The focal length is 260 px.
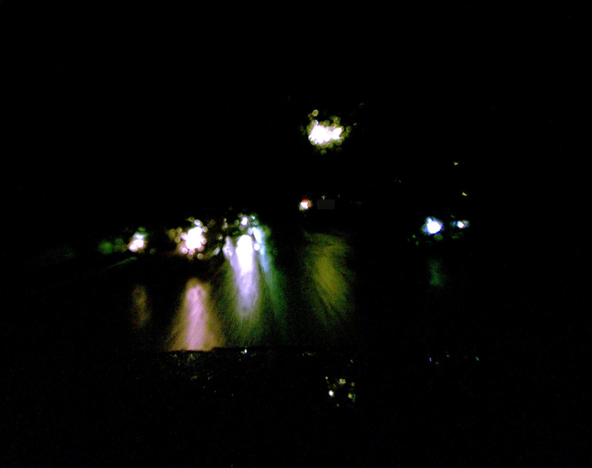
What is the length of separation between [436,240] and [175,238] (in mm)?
8252

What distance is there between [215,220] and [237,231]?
826 centimetres

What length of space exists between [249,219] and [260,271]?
10.5 metres

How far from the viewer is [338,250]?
33.6ft

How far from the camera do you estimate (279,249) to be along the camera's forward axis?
1060cm

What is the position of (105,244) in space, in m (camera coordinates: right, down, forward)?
(-6.50, 0.37, 8.48)

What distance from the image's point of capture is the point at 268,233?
17.7 m

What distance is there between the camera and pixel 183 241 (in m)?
6.71

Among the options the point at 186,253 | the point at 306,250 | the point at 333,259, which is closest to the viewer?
the point at 186,253

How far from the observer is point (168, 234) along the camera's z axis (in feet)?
22.1

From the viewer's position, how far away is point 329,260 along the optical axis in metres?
8.31

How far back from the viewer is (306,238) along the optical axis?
14386 mm

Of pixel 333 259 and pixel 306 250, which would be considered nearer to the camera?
pixel 333 259

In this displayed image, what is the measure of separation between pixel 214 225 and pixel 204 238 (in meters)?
1.37

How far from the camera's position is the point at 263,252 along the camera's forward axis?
10.1m

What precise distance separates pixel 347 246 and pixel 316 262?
4.70 meters

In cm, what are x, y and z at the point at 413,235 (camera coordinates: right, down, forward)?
(394, 4, 924)

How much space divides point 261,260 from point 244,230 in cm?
905

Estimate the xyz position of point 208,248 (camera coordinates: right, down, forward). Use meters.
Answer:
(-2.68, 0.46, 7.89)

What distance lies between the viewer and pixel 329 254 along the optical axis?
942 centimetres

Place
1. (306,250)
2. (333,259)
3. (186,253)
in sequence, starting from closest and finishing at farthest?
(186,253) → (333,259) → (306,250)
